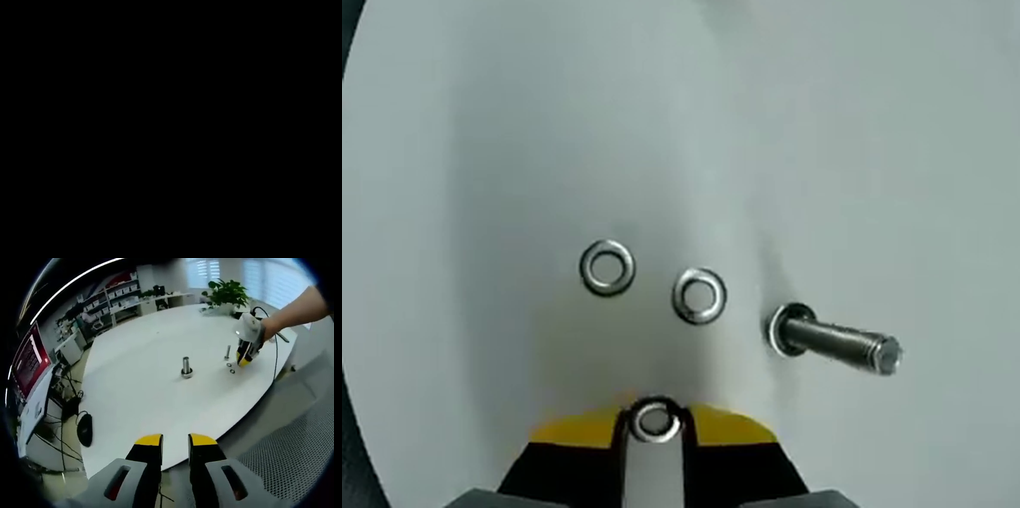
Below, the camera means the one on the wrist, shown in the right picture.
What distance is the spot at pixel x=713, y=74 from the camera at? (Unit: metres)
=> 0.137 metres
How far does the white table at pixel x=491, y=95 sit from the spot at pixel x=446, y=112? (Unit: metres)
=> 0.021 metres
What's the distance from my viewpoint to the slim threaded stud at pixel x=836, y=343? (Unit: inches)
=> 3.6 inches
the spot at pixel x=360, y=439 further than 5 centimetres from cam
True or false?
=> True
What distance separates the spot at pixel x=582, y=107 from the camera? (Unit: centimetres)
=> 12.9 centimetres
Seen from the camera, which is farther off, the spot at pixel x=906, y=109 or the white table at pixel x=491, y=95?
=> The spot at pixel x=906, y=109
